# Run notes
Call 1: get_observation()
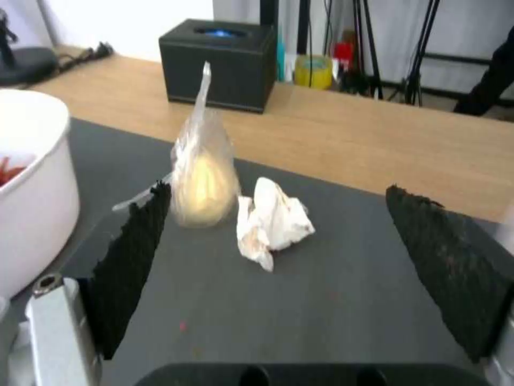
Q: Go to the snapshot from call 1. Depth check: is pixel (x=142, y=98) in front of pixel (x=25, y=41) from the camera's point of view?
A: yes
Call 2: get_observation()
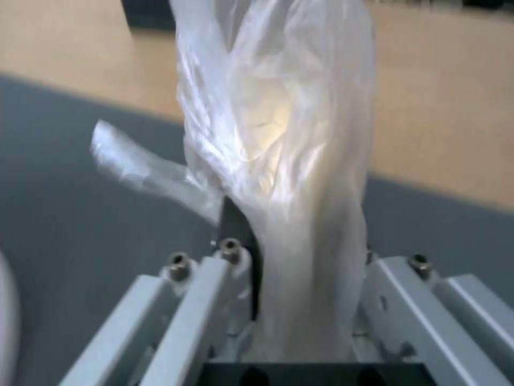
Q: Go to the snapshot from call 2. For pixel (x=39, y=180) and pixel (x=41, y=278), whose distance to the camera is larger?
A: pixel (x=39, y=180)
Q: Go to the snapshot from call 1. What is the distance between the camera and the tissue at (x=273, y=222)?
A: 0.28 metres
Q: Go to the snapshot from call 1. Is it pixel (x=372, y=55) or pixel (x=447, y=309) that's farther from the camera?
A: pixel (x=372, y=55)
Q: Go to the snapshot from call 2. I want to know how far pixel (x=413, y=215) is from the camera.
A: 0.19 metres
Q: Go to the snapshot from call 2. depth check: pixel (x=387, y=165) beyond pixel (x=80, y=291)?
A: yes
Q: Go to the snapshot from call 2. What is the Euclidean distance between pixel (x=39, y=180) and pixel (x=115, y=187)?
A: 0.06 metres
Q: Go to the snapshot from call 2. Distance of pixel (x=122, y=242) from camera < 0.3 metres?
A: yes
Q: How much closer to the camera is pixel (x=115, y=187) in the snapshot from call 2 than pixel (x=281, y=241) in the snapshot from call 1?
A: 0.09 metres
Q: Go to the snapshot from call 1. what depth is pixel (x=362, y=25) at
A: 2.28 metres
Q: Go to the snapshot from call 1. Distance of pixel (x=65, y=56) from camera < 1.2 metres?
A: yes
